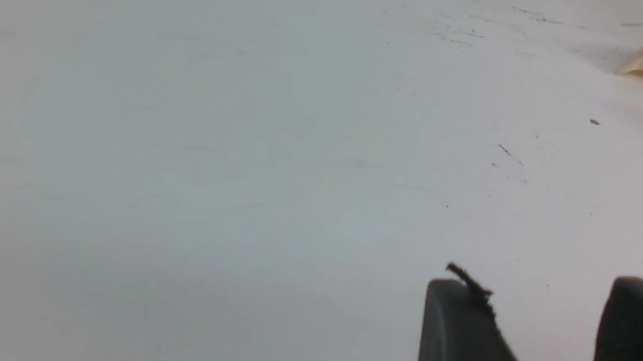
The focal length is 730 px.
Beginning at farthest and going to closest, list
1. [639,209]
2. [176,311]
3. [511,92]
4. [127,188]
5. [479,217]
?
[511,92] > [639,209] > [479,217] > [127,188] > [176,311]

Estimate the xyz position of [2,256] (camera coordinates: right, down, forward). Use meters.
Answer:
(-0.104, 0.025, 0.233)

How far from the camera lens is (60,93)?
0.954ft

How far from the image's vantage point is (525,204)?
0.32 m

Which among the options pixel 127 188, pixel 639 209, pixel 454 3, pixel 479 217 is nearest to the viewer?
pixel 127 188

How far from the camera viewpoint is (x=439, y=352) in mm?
100

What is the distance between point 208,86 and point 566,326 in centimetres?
17.2

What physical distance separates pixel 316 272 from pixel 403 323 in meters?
0.03

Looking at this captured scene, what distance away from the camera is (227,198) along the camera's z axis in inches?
10.84

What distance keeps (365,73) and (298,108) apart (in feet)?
0.16

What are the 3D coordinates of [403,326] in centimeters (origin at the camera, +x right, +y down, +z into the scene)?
(2.8, 5.0, 25.6)

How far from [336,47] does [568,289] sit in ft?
0.51

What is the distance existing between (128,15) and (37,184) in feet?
0.38

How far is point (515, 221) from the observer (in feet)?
1.01

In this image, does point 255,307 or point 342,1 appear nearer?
point 255,307

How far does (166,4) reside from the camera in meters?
0.35

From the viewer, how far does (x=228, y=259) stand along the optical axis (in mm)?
256

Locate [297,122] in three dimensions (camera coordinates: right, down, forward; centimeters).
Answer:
(-1.0, -2.5, 31.6)

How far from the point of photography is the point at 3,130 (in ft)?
0.88

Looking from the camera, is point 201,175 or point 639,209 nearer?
point 201,175

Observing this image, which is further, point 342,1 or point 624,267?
point 342,1

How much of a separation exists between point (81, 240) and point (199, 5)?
0.16 m

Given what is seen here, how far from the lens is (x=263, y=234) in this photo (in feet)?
0.88
